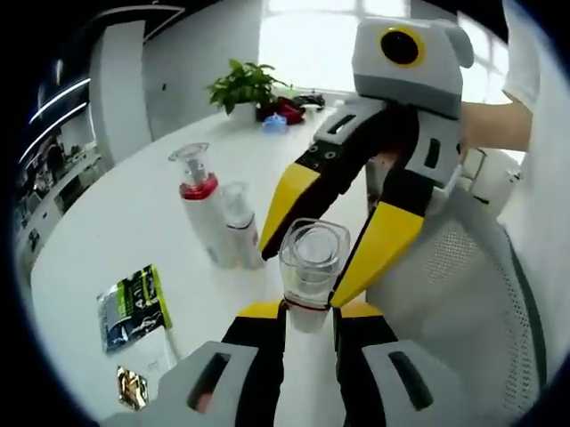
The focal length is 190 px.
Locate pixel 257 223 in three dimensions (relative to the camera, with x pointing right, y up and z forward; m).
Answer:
(-0.077, -0.008, 0.319)

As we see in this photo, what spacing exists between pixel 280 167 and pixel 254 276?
322 millimetres

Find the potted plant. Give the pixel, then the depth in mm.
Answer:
(242, 87), 665 mm

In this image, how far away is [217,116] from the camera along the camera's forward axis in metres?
1.159

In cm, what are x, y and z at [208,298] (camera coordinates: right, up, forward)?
(-12.1, -10.2, 20.7)

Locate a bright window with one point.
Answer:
(312,36)

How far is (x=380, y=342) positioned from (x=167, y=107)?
337.7 centimetres

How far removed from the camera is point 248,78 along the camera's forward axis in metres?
0.703

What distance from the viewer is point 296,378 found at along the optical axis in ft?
0.470

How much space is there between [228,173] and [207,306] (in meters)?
0.354

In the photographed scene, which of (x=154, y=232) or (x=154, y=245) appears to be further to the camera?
(x=154, y=232)

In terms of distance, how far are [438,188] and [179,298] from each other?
290mm

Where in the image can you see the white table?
[107,231]

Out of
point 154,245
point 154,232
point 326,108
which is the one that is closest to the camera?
point 154,245

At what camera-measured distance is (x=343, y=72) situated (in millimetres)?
1608

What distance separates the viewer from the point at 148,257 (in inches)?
9.42

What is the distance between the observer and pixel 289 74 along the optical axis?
169.3 cm

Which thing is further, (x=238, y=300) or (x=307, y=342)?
(x=238, y=300)

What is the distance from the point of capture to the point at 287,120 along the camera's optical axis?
815 mm

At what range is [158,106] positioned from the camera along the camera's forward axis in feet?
6.335
